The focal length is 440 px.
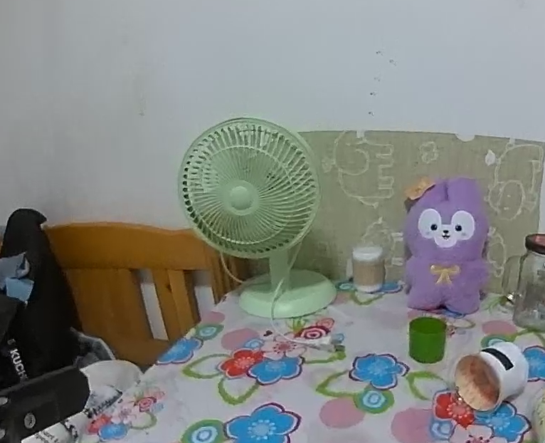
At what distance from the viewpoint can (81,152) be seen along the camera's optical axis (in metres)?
1.033

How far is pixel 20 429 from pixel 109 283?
995 millimetres

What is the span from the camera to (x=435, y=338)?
523 mm

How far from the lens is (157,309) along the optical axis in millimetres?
1046

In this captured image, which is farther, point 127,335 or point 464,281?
point 127,335

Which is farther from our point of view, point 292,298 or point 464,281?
point 292,298

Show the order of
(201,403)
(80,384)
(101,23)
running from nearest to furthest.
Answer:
(80,384) → (201,403) → (101,23)

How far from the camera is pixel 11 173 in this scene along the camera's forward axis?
1172 millimetres

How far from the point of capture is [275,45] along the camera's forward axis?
2.573ft

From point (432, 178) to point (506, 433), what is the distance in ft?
1.526

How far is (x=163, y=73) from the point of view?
0.890 metres

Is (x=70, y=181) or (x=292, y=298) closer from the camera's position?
(x=292, y=298)

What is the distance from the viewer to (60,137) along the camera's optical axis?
3.454 feet

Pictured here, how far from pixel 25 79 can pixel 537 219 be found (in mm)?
1296

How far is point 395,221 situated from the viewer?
0.776m

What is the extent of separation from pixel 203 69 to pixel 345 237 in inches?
17.55

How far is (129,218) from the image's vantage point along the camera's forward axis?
40.05 inches

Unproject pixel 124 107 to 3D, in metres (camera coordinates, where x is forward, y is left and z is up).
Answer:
(0.949, 0.342, 0.271)

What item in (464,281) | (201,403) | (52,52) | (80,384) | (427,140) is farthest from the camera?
(52,52)

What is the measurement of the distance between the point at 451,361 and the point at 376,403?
136 millimetres

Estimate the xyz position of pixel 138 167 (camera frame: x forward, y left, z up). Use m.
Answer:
(0.971, 0.307, 0.132)

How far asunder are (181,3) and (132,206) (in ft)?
1.537

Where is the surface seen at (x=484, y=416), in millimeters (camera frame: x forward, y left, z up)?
(413, -236, -213)
